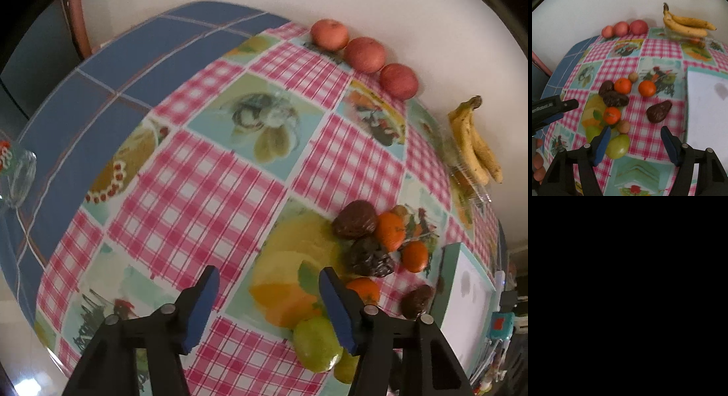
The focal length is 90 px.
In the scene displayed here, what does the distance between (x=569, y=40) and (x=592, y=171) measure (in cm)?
82.0

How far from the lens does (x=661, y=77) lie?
21.0cm

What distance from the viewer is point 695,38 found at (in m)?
0.200

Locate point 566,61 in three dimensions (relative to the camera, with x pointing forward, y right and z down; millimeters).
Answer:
(430, -385, -223)

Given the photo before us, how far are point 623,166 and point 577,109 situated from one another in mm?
196

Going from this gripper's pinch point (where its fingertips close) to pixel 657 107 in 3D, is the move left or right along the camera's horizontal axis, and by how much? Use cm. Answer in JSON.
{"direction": "right", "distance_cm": 4.0}

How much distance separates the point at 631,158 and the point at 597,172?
8.6 centimetres

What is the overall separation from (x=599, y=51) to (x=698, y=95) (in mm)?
382

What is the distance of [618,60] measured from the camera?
27.7 centimetres

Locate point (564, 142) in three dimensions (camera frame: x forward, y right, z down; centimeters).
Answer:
(19.9, -19.7, 12.6)

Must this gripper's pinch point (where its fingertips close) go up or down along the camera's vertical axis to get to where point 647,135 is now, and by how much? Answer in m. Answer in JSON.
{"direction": "down", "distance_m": 0.028}

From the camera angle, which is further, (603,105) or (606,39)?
(606,39)

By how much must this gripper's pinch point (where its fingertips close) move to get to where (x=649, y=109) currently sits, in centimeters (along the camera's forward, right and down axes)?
(3.3, 2.6, -2.4)

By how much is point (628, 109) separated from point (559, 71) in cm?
49.4

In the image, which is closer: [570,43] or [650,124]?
[650,124]

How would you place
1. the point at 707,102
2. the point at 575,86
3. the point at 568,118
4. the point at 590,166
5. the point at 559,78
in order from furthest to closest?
the point at 559,78 → the point at 575,86 → the point at 568,118 → the point at 707,102 → the point at 590,166

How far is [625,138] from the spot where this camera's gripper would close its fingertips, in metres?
0.037

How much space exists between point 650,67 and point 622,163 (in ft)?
0.766

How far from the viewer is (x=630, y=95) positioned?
0.211m

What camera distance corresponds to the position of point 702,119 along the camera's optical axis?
0.140m

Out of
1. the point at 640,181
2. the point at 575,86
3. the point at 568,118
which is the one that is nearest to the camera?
the point at 640,181

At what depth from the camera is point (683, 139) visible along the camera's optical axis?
140mm

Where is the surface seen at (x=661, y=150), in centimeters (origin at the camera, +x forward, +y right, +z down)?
(14.3, 5.7, 9.6)

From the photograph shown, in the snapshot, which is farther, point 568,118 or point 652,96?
point 568,118

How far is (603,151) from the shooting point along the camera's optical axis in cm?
7.5

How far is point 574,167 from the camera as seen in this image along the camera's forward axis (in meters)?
0.153

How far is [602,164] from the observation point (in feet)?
0.502
